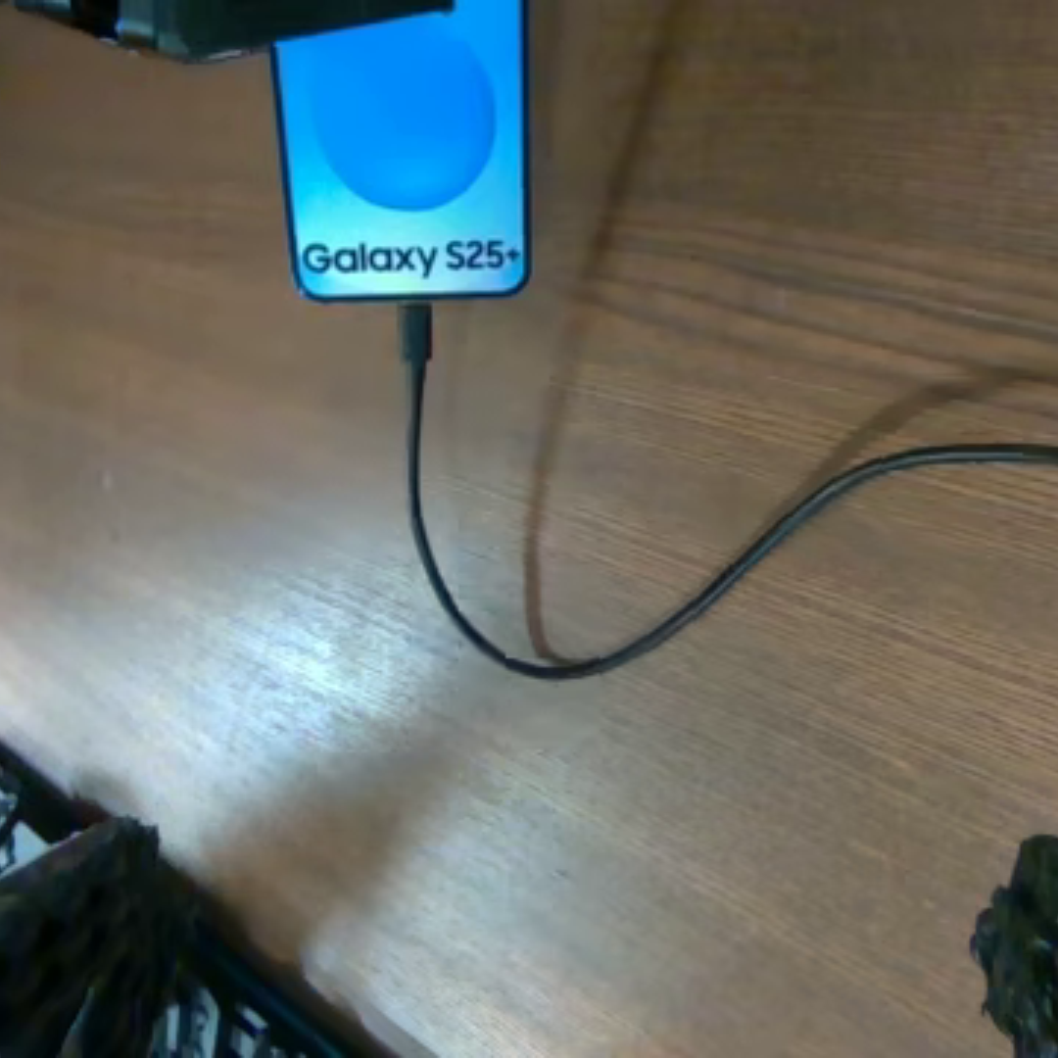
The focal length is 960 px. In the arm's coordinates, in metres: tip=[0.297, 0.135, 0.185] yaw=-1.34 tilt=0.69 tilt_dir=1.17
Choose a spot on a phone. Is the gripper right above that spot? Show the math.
Phone: pixel (401, 92)
Spot straight below the gripper: (997, 630)
Error right in the picture ≈ -0.156 m
Error up in the picture ≈ 0.156 m
Picture right, in the arm's axes = (cos(yaw), sin(yaw)) = (cos(-1.34), sin(-1.34)) = (0.229, -0.973)
Picture up, in the arm's axes = (-sin(yaw), cos(yaw)) = (0.973, 0.229)
Move = error right × picture right + error up × picture up = -0.156 × (0.229, -0.973) + 0.156 × (0.973, 0.229) = (0.116, 0.188) m
Target = tip + move = (0.297, 0.135) + (0.116, 0.188) = (0.413, 0.323) m
Distance to move = √(0.116² + 0.188²) = 0.221 m
Lined up (within 0.02 m)? 0.221 ≥ 0.02, so no
